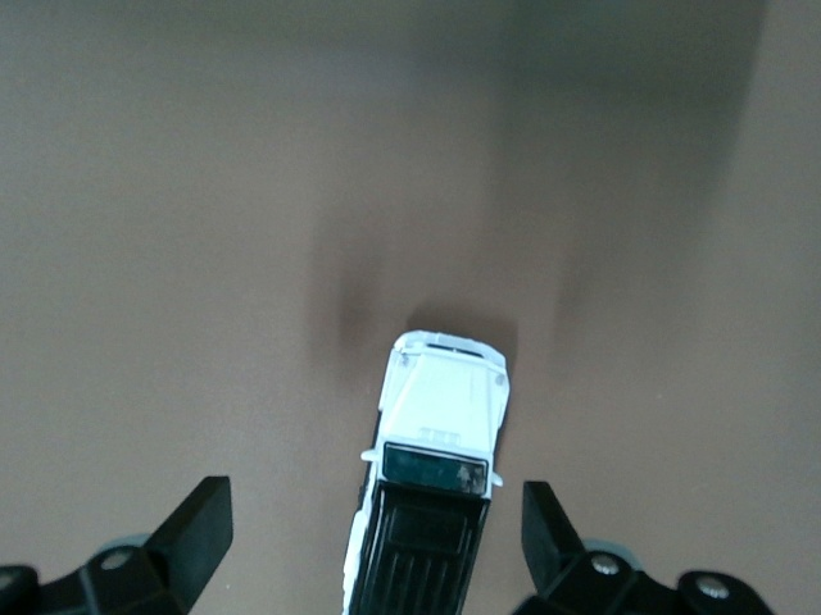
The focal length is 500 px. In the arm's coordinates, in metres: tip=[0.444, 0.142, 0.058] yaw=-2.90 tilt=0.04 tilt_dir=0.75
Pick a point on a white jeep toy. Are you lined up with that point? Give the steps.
White jeep toy: pixel (431, 479)
Spot straight below the gripper: (386, 457)
Error right in the picture ≈ 0.017 m
Error up in the picture ≈ -0.007 m
Picture right, in the arm's axes = (cos(yaw), sin(yaw)) = (cos(-2.90), sin(-2.90)) = (-0.971, -0.239)
Picture up, in the arm's axes = (-sin(yaw), cos(yaw)) = (0.239, -0.971)
Move = error right * picture right + error up * picture up = 0.017 * (-0.971, -0.239) + (-0.007) * (0.239, -0.971) = (-0.018, 0.003) m
New position = tip + move = (0.444, 0.142) + (-0.018, 0.003) = (0.426, 0.145) m
Length of the move = sqrt((-0.018)^2 + 0.003^2) = 0.018 m
Lined up (within 0.02 m)? 0.018 < 0.02, so yes
